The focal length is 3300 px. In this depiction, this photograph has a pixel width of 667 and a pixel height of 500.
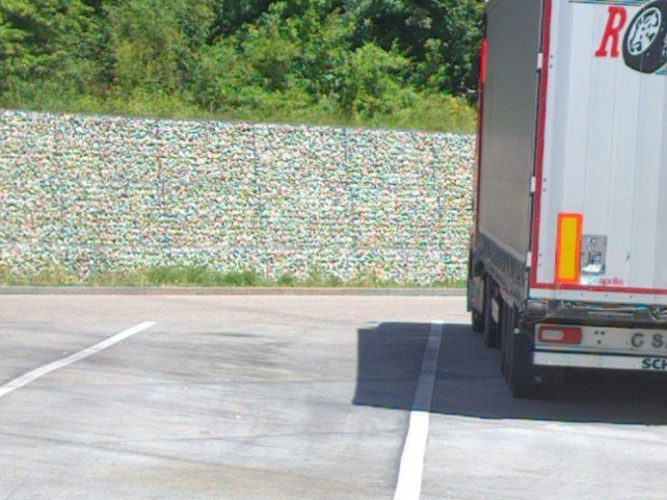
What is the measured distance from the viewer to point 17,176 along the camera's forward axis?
49.7 m

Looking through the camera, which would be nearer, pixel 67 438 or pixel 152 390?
pixel 67 438

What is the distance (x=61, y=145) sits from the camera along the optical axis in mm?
50379

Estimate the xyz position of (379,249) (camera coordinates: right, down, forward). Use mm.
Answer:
(757, -15, 54344)

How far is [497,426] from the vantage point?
2574 cm

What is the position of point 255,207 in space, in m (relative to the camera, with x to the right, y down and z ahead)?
(-1.24, -0.68, 52.77)

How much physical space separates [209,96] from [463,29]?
793 cm

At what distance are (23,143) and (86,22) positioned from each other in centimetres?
355

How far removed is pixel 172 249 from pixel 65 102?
113 inches

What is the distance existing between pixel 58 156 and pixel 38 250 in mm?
1602

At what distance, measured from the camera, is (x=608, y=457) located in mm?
23396

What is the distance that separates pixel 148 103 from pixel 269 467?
3209 centimetres

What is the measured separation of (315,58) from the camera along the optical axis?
56.6 meters

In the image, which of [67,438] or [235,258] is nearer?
[67,438]

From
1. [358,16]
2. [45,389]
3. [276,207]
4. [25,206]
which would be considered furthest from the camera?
[358,16]

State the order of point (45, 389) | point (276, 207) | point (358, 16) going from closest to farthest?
point (45, 389), point (276, 207), point (358, 16)

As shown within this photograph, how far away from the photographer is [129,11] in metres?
56.0

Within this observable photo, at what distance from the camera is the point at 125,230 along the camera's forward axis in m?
51.0

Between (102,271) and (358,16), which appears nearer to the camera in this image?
(102,271)

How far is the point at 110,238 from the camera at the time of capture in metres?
50.8

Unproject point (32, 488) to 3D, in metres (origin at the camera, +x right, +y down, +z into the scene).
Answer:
(-1.80, 1.42, 19.79)

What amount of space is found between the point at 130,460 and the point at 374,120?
35340mm

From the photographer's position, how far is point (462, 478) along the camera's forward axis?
21636 mm
